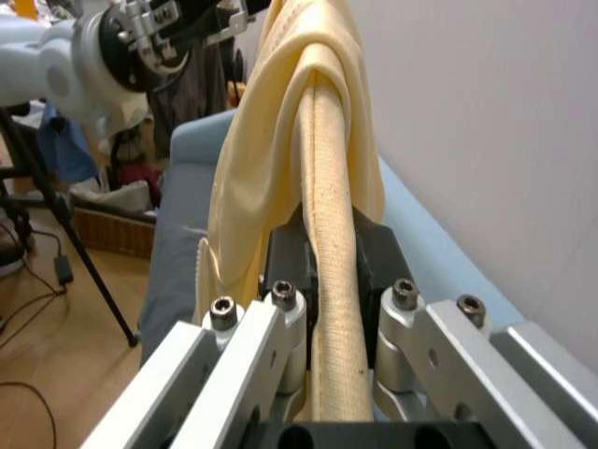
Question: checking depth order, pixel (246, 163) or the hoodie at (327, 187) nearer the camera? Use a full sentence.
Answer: Between pixel (246, 163) and the hoodie at (327, 187), the lens is nearest to the hoodie at (327, 187).

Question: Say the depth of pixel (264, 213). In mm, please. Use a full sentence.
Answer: The estimated depth of pixel (264, 213) from the camera is 158mm.

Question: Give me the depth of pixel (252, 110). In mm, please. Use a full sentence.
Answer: From the viewpoint of this photo, pixel (252, 110) is 150mm away.

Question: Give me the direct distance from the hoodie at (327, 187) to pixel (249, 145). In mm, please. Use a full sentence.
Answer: Between the hoodie at (327, 187) and pixel (249, 145), the distance is 58mm.

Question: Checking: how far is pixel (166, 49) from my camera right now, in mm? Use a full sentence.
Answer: In camera coordinates, pixel (166, 49) has a depth of 293mm.

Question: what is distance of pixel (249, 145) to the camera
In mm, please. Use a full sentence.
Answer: The camera depth at pixel (249, 145) is 156mm.

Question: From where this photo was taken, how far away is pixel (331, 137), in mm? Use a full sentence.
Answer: The camera sees pixel (331, 137) at a depth of 125mm.

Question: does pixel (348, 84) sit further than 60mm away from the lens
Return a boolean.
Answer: True

